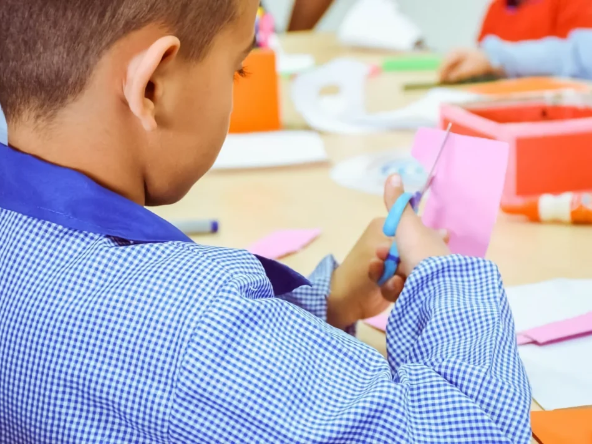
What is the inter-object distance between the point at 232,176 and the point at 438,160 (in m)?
0.48

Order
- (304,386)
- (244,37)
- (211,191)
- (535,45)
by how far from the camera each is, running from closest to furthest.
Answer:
(304,386), (244,37), (211,191), (535,45)

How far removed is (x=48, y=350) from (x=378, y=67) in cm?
161

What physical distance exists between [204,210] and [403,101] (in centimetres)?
70

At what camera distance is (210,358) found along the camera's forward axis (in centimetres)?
42

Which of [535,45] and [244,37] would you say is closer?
[244,37]

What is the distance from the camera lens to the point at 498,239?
2.65 feet

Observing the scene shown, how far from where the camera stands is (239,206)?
37.9 inches

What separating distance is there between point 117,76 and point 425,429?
0.98ft

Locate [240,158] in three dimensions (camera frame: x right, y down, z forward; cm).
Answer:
(-9, -10, 116)

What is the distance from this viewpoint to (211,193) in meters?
1.03

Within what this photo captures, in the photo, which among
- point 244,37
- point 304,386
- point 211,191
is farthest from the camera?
point 211,191

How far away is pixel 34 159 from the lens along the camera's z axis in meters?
0.49

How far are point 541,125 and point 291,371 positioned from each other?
0.56m

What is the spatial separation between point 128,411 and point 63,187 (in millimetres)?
152

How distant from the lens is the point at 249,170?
3.71 ft

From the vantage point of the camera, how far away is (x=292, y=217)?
902 millimetres

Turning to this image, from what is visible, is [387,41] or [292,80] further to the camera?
[387,41]

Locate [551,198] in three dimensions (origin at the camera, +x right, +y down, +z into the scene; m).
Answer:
(0.29, -0.03, 0.83)

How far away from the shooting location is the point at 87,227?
0.47 m

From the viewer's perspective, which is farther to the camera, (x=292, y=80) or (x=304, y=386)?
(x=292, y=80)

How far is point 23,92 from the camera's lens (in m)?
0.51

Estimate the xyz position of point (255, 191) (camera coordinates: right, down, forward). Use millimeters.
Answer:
(-56, -42, 1021)
